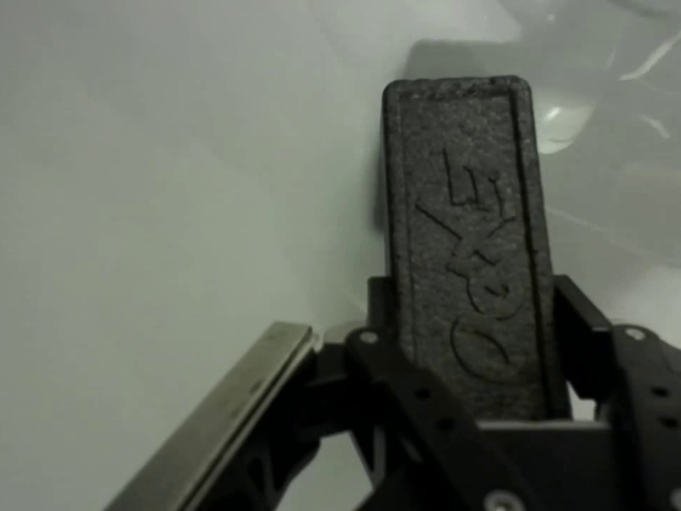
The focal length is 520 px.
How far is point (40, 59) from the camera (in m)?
0.24
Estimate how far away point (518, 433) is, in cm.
9.5
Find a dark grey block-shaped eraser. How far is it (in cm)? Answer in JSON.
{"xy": [468, 212], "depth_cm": 15.5}
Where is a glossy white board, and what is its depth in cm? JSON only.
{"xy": [141, 212], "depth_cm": 23.6}
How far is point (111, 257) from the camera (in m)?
0.24
